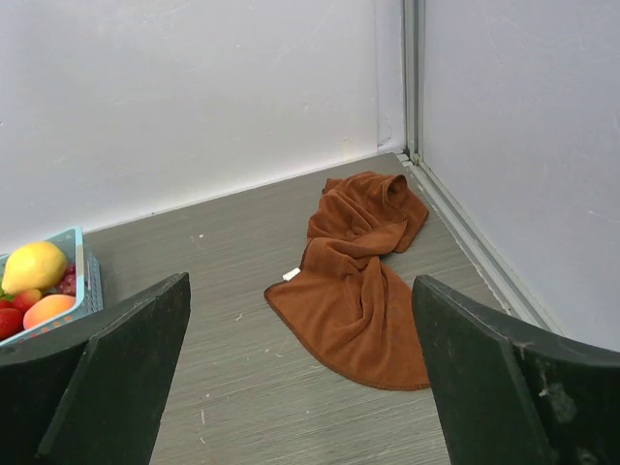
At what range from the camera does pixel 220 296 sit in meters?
0.564

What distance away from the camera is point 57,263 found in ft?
1.907

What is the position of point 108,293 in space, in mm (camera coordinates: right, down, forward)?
(-322, 92, 619)

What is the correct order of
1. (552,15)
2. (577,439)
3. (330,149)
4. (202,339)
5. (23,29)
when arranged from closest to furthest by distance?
(577,439) → (552,15) → (202,339) → (23,29) → (330,149)

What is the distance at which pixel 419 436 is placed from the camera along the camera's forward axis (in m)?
0.376

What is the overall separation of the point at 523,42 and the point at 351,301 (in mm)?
352

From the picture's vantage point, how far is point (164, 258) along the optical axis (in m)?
0.654

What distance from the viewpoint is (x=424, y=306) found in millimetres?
135

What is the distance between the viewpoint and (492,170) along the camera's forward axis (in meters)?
0.518

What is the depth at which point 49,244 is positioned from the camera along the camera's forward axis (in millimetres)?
593

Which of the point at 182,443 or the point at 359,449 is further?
the point at 182,443

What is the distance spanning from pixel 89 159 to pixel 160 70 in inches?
8.60

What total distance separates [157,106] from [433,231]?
50.9 centimetres

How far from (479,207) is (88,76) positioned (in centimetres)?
65.4

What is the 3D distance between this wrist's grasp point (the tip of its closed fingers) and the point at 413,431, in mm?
312

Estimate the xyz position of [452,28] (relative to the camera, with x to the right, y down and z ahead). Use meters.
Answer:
(0.208, -0.293, 0.530)

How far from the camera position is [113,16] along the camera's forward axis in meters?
0.568

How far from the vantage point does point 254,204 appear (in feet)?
2.350

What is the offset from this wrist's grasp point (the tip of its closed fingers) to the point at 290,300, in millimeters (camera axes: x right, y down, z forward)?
(-18, 70, 378)

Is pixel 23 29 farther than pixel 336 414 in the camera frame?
Yes

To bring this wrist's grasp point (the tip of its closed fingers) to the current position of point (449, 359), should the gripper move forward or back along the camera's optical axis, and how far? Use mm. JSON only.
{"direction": "back", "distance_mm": 38}

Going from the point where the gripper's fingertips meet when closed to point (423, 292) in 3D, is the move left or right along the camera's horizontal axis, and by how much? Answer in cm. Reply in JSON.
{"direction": "right", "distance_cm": 4.5}

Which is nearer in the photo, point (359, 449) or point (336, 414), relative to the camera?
point (359, 449)

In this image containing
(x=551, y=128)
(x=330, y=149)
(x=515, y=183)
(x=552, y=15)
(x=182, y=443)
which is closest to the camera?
(x=552, y=15)

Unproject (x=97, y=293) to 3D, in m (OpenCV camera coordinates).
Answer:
(-0.322, 0.087, 0.587)

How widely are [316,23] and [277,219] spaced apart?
13.04 inches
